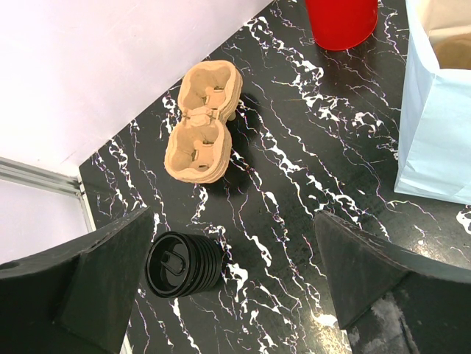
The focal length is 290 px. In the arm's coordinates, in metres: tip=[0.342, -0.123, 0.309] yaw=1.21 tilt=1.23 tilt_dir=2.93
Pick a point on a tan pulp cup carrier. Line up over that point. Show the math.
Tan pulp cup carrier: pixel (200, 141)
Spot straight below the gripper: (317, 256)
Error right in the picture ≈ -0.182 m
Error up in the picture ≈ 0.200 m
Picture right, in the arm's axes = (cos(yaw), sin(yaw)) = (cos(1.21), sin(1.21)) = (0.353, 0.936)
Picture up, in the arm's axes = (-sin(yaw), cos(yaw)) = (-0.936, 0.353)
Move = error right × picture right + error up × picture up = -0.182 × (0.353, 0.936) + 0.200 × (-0.936, 0.353) = (-0.251, -0.100) m
Goal = tip + move = (0.342, -0.123) + (-0.251, -0.100) = (0.091, -0.223) m
Distance to move = √((-0.251)² + (-0.100)²) = 0.270 m
Lined up before the move (within 0.02 m)? 0.270 ≥ 0.02, so no
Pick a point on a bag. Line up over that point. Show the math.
Bag: pixel (434, 154)
Spot straight below the gripper: (317, 256)
Error right in the picture ≈ 0.128 m
Error up in the picture ≈ 0.072 m
Picture right, in the arm's axes = (cos(yaw), sin(yaw)) = (cos(1.21), sin(1.21)) = (0.353, 0.936)
Picture up, in the arm's axes = (-sin(yaw), cos(yaw)) = (-0.936, 0.353)
Move = error right × picture right + error up × picture up = 0.128 × (0.353, 0.936) + 0.072 × (-0.936, 0.353) = (-0.022, 0.145) m
Goal = tip + move = (0.342, -0.123) + (-0.022, 0.145) = (0.320, 0.022) m
Distance to move = √((-0.022)² + 0.145²) = 0.147 m
Lined up before the move (within 0.02 m)? 0.147 ≥ 0.02, so no
